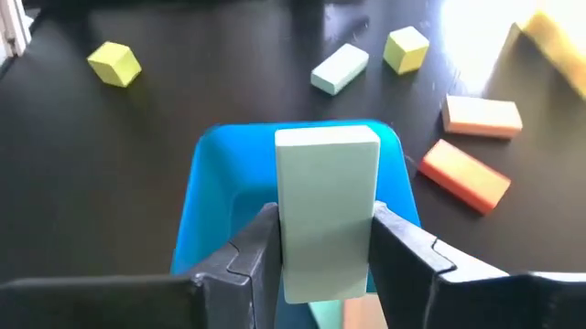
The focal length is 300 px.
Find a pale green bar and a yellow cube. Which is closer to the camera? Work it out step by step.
Pale green bar: at (327, 197), depth ≈ 8.7 cm
Yellow cube: at (115, 63), depth ≈ 29.4 cm
Depths: 8.7 < 29.4
Answer: pale green bar
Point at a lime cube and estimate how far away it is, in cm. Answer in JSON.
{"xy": [406, 48], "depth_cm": 29.3}
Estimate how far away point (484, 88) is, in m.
0.305
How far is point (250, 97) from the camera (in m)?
0.303
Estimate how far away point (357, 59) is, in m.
0.311
